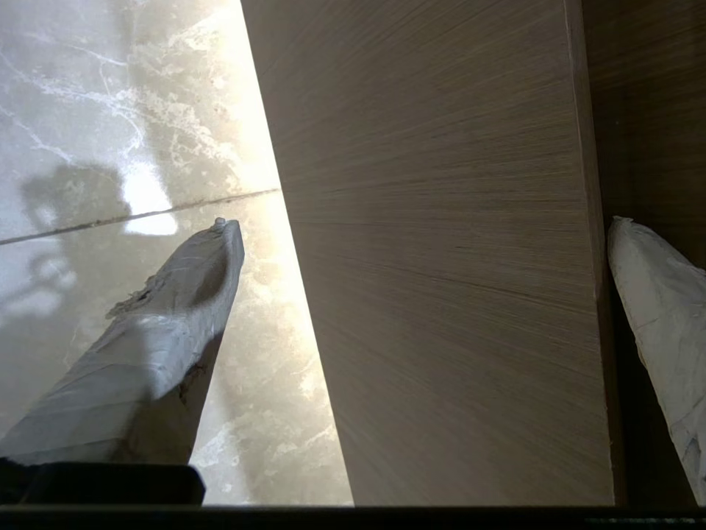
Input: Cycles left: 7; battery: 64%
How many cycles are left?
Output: 7 cycles
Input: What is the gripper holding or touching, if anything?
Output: Nothing clearly gripped; a wooden panel is between its fingers
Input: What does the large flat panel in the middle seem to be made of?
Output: It seems to be made of wood or a wood-grain laminate.
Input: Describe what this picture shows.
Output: Two gripper fingers wrapped in pale tape are on either side of a brown wood-grain panel, with a shiny marbled tile floor on the left.
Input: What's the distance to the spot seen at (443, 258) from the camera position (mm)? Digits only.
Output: 176
